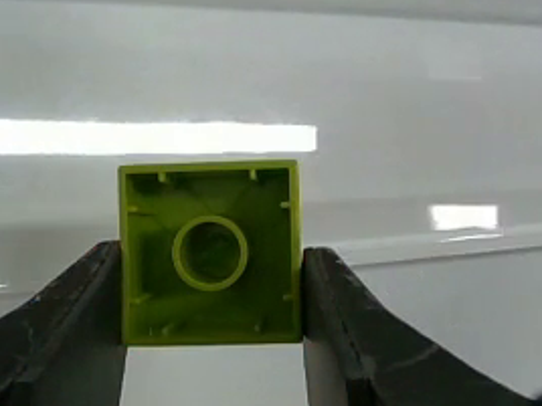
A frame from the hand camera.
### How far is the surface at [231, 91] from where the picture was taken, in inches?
9.2

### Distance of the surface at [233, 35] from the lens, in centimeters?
23.4

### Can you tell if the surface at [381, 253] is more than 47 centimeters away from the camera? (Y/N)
N.

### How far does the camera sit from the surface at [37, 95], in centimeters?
20.8

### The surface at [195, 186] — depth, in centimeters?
14.2

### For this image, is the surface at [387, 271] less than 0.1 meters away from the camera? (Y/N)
N.

